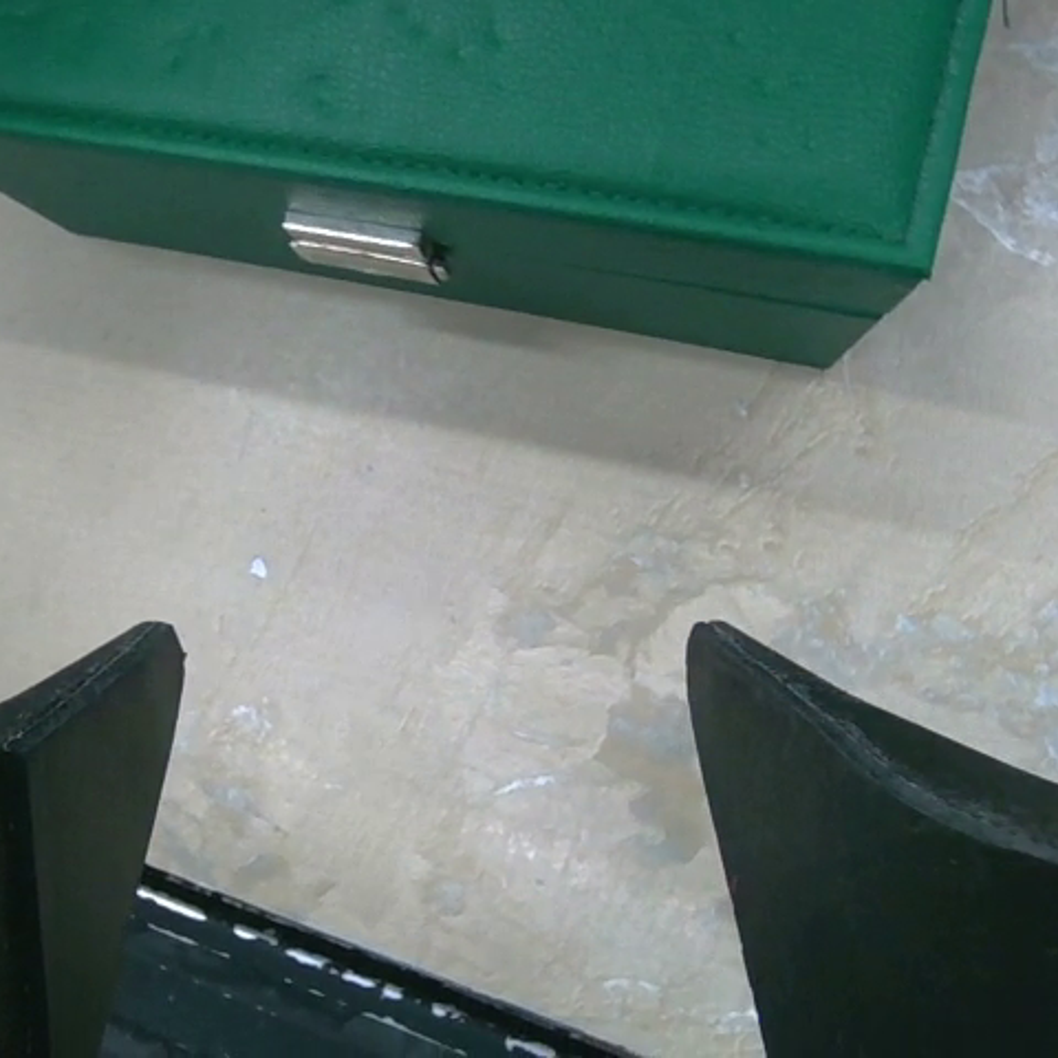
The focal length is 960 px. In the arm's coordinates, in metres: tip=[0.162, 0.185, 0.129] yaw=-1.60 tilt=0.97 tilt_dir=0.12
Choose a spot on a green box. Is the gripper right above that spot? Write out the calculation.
Green box: at (660, 166)
Going straight down, the gripper lands at: (524, 624)
Gap right in the picture ~ 0.036 m
Gap up in the picture ~ 0.087 m
Picture right, in the arm's axes = (cos(yaw), sin(yaw)) = (cos(-1.60), sin(-1.60)) = (-0.029, -1.000)
Picture up, in the arm's axes = (-sin(yaw), cos(yaw)) = (1.000, -0.029)
Move = gap right * picture right + gap up * picture up = 0.036 * (-0.029, -1.000) + 0.087 * (1.000, -0.029) = (0.086, -0.039) m
New position = tip + move = (0.162, 0.185) + (0.086, -0.039) = (0.248, 0.146) m
Distance to move = sqrt(0.086**2 + (-0.039)**2) = 0.094 m
Lined up (within 0.02 m)? 0.094 >= 0.02, so no
